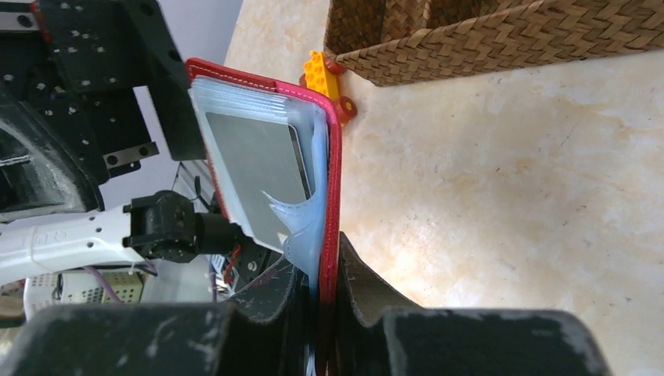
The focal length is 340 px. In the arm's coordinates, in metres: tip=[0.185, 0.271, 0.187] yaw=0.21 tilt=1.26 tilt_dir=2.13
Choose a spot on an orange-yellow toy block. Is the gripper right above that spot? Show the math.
Orange-yellow toy block: pixel (323, 74)
Going straight down, the gripper lands at: (483, 253)
Error right in the image ≈ -0.146 m
Error up in the image ≈ 0.207 m
Image right, in the arm's axes = (cos(yaw), sin(yaw)) = (cos(0.21), sin(0.21)) = (0.978, 0.208)
Image up, in the arm's axes = (-sin(yaw), cos(yaw)) = (-0.208, 0.978)
Move = error right × image right + error up × image up = -0.146 × (0.978, 0.208) + 0.207 × (-0.208, 0.978) = (-0.186, 0.172) m
Target = tip + move = (0.185, 0.271) + (-0.186, 0.172) = (-0.001, 0.443) m
Length of the move = √((-0.186)² + 0.172²) = 0.253 m
Lined up (within 0.02 m)? 0.253 ≥ 0.02, so no
